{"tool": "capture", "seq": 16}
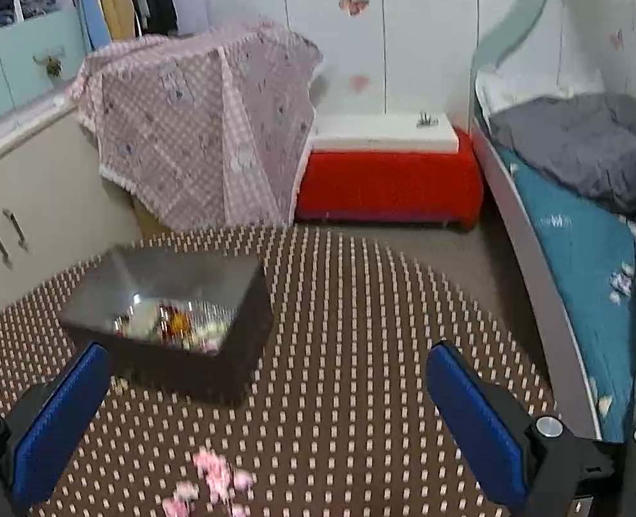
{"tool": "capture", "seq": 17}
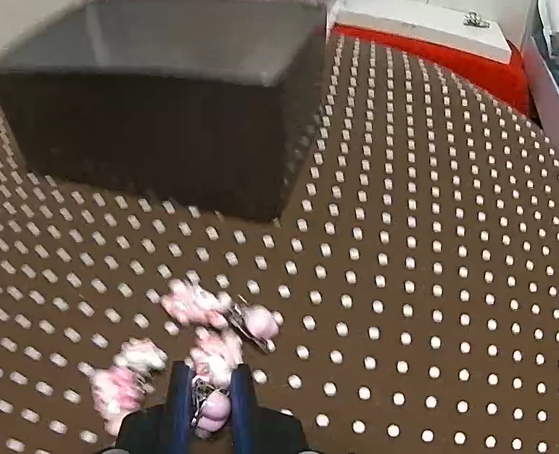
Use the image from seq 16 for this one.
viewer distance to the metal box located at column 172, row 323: 12.4 in.
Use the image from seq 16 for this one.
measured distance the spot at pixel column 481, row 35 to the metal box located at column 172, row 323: 63.3 in.
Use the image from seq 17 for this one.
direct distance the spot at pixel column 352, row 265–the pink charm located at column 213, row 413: 3.2 in.
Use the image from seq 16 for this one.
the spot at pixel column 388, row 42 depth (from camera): 55.8 in.
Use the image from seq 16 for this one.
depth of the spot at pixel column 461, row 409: 3.6 in.
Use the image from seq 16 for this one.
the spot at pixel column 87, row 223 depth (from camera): 40.3 in.
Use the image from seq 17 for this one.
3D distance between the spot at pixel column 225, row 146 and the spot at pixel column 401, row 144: 4.4 in.
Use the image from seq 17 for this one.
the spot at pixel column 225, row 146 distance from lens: 6.4 in.
